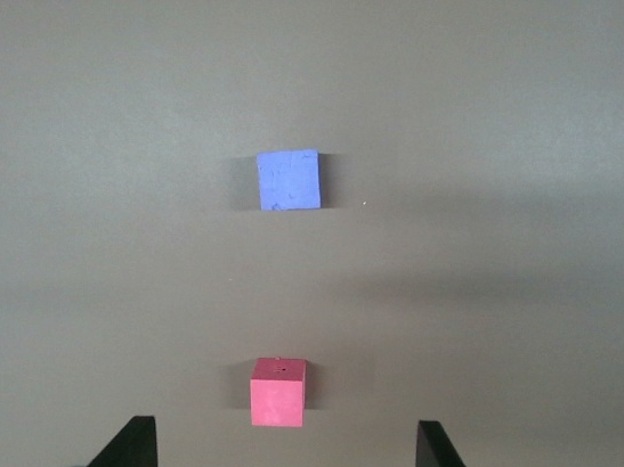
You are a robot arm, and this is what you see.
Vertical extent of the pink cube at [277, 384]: 2 in.
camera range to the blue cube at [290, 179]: 18 in.
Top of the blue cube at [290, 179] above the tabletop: 2 in.
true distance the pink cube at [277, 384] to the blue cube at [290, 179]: 9 in.
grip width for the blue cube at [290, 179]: 2 in.
